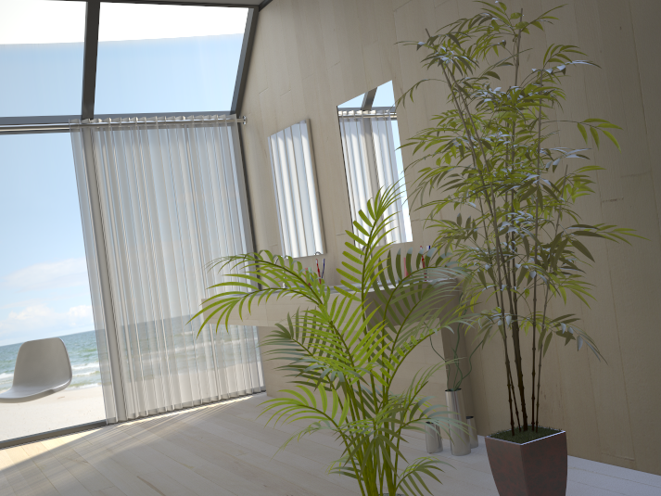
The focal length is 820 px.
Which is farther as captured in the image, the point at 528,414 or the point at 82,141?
the point at 82,141

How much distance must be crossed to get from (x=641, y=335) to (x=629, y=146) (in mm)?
697

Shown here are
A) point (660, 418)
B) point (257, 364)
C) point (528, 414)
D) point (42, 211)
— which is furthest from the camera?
point (42, 211)

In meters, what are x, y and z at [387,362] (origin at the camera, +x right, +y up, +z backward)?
(0.16, -0.33, -2.37)

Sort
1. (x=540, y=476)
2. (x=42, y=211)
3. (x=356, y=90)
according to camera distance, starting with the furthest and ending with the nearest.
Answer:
(x=42, y=211)
(x=356, y=90)
(x=540, y=476)

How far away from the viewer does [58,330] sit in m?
15.4

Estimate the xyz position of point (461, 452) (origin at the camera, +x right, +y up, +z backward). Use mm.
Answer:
(584, -915, -3645)

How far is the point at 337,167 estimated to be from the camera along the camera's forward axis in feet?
16.3

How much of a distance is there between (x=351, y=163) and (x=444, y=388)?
153cm

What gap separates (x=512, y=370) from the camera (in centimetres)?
369

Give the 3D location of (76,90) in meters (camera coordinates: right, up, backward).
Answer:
(-4.73, 2.95, -15.65)

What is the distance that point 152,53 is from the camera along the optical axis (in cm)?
1598

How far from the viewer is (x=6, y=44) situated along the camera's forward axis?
15.3m

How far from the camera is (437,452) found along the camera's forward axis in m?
3.76

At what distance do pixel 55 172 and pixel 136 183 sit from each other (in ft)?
34.1

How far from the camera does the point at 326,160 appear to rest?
16.7ft

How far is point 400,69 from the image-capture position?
4.24 metres

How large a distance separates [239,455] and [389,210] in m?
1.52

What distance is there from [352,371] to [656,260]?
1.33 metres

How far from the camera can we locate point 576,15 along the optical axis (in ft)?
10.1

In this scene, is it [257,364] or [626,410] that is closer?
[626,410]

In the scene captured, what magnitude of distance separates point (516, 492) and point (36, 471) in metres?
2.94

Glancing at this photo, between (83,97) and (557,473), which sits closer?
(557,473)
